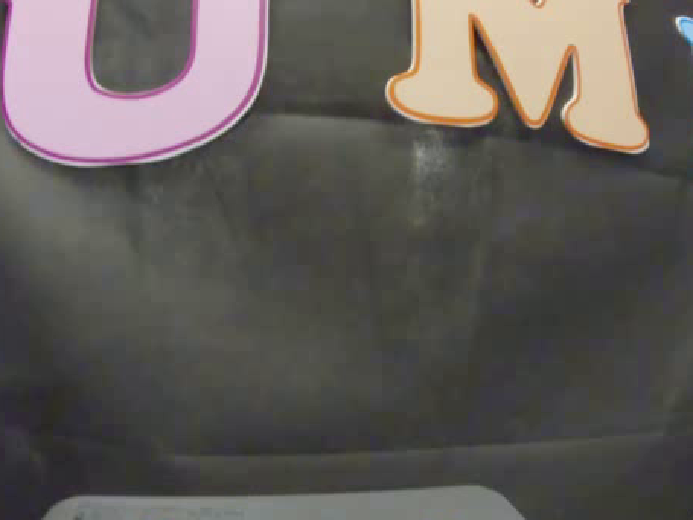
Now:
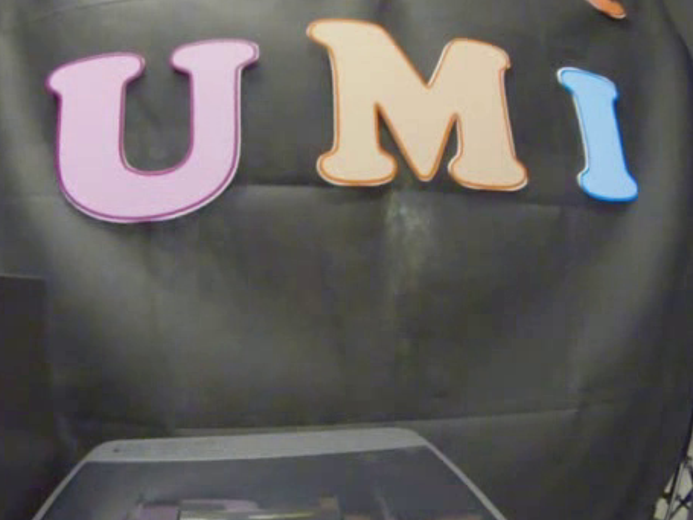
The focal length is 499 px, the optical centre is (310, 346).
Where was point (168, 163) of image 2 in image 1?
[159, 81]
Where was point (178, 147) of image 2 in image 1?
[175, 58]
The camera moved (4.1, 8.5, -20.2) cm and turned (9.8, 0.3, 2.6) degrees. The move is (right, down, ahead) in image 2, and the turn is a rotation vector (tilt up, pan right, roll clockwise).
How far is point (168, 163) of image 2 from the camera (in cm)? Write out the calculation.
In image 1: (159, 81)
Lens distortion: too large to triangulate
Depth ~ 49.7 cm
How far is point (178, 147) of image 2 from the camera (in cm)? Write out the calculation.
In image 1: (175, 58)
Lens distortion: too large to triangulate
Depth ~ 49.5 cm
